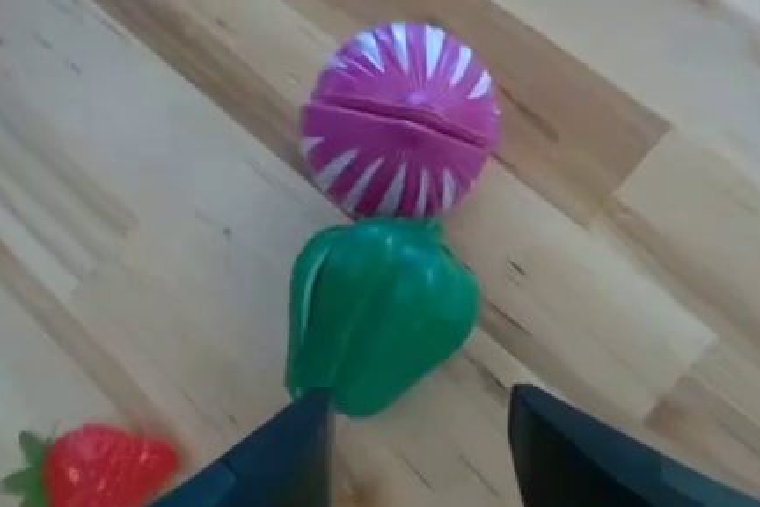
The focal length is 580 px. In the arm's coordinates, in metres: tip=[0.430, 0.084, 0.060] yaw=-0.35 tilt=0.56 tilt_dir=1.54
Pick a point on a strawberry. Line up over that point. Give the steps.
Strawberry: pixel (111, 472)
Spot straight below the gripper: (455, 413)
Gap right in the picture ≈ -0.096 m
Gap up in the picture ≈ -0.017 m
Picture right, in the arm's axes = (cos(yaw), sin(yaw)) = (cos(-0.35), sin(-0.35)) = (0.939, -0.343)
Picture up, in the arm's axes = (-sin(yaw), cos(yaw)) = (0.343, 0.939)
Move = gap right * picture right + gap up * picture up = -0.096 * (0.939, -0.343) + (-0.017) * (0.343, 0.939) = (-0.096, 0.017) m
New position = tip + move = (0.430, 0.084) + (-0.096, 0.017) = (0.334, 0.101) m
Length of the move = sqrt((-0.096)^2 + 0.017^2) = 0.097 m
Lined up before moving (within 0.02 m)? 0.097 >= 0.02, so no
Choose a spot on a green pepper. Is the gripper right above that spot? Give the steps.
Green pepper: pixel (382, 319)
Spot straight below the gripper: (455, 413)
Gap right in the picture ≈ -0.015 m
Gap up in the picture ≈ 0.022 m
Picture right, in the arm's axes = (cos(yaw), sin(yaw)) = (cos(-0.35), sin(-0.35)) = (0.939, -0.343)
Picture up, in the arm's axes = (-sin(yaw), cos(yaw)) = (0.343, 0.939)
Move = gap right * picture right + gap up * picture up = -0.015 * (0.939, -0.343) + 0.022 * (0.343, 0.939) = (-0.007, 0.026) m
New position = tip + move = (0.430, 0.084) + (-0.007, 0.026) = (0.423, 0.110) m
Length of the move = sqrt((-0.007)^2 + 0.026^2) = 0.027 m
Lined up (within 0.02 m)? 0.027 >= 0.02, so no
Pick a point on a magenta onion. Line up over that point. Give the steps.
Magenta onion: pixel (400, 122)
Spot straight below the gripper: (455, 413)
Gap right in the picture ≈ -0.009 m
Gap up in the picture ≈ 0.071 m
Picture right, in the arm's axes = (cos(yaw), sin(yaw)) = (cos(-0.35), sin(-0.35)) = (0.939, -0.343)
Picture up, in the arm's axes = (-sin(yaw), cos(yaw)) = (0.343, 0.939)
Move = gap right * picture right + gap up * picture up = -0.009 * (0.939, -0.343) + 0.071 * (0.343, 0.939) = (0.016, 0.070) m
New position = tip + move = (0.430, 0.084) + (0.016, 0.070) = (0.446, 0.154) m
Length of the move = sqrt(0.016^2 + 0.070^2) = 0.072 m
Lined up before moving (within 0.02 m)? 0.072 >= 0.02, so no
